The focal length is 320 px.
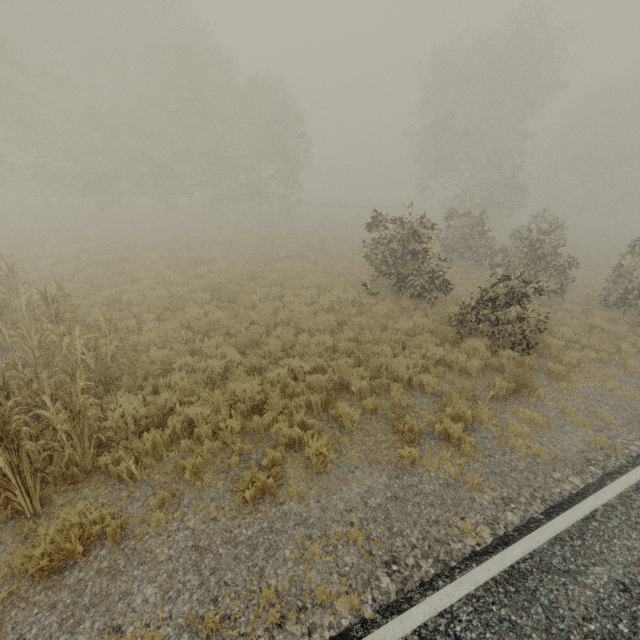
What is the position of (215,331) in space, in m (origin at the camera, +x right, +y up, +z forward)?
(-3.11, -0.34, 9.52)

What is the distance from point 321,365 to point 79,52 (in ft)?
95.0

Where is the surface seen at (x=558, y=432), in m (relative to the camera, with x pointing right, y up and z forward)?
(5.10, -2.40, 6.84)

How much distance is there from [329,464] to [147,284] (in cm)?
1129

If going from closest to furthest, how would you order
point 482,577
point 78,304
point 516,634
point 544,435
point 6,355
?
point 516,634
point 482,577
point 544,435
point 6,355
point 78,304

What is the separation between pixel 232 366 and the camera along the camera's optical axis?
8164mm

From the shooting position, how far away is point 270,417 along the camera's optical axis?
641 centimetres

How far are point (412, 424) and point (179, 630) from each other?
456cm

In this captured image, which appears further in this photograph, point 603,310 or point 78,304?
point 603,310

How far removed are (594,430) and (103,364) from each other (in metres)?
10.8

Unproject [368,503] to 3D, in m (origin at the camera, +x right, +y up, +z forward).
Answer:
(0.76, -2.88, 5.02)

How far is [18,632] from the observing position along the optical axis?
3.38m

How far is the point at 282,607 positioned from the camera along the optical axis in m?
3.74

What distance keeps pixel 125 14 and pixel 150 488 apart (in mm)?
32819

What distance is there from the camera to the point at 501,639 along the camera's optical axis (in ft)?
11.4

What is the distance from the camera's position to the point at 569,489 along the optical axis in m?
5.49

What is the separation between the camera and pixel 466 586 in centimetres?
394

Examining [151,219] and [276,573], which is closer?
[276,573]

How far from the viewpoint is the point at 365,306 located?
1252cm

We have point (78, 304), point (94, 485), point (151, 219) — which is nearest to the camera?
point (94, 485)

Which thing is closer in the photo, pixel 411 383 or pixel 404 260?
pixel 411 383
